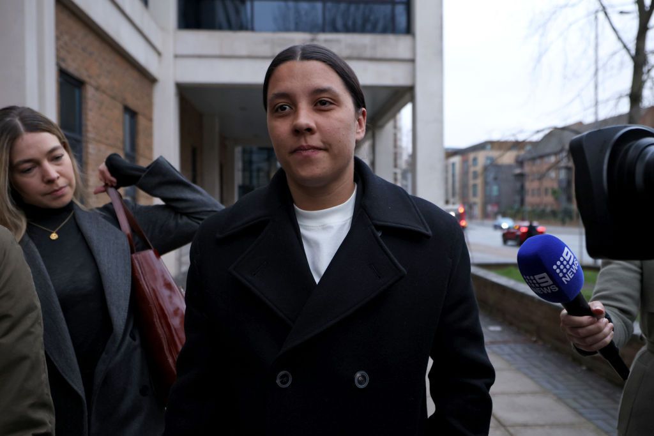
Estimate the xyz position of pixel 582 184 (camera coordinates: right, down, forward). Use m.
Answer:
(0.54, -0.07, 1.14)

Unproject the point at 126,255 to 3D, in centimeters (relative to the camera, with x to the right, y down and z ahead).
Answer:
(-91, 17, 244)

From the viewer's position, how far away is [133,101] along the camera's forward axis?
421 inches

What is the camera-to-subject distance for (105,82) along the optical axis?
9117 mm

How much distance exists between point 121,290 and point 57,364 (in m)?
0.39

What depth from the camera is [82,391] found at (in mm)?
2092

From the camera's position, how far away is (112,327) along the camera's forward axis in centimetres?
227

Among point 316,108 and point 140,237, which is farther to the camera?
point 140,237

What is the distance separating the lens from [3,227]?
5.44ft

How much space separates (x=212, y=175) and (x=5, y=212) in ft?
54.7

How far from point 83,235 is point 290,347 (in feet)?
4.32

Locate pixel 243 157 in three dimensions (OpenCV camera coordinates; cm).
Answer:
(-501, -358, 3216)

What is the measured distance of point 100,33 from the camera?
8.67 metres

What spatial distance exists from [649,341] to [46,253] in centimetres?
246

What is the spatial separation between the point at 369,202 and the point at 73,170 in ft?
4.87

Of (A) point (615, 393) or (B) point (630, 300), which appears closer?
(B) point (630, 300)

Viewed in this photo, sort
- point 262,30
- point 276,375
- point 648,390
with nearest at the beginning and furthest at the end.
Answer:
point 276,375 < point 648,390 < point 262,30

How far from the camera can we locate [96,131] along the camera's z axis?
28.7 ft

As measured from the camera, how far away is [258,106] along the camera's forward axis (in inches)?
687

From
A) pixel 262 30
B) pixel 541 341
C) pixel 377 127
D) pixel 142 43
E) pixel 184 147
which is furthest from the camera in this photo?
pixel 377 127

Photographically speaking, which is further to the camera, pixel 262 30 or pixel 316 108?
pixel 262 30

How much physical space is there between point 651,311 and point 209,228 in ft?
5.58

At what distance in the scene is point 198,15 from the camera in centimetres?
1361
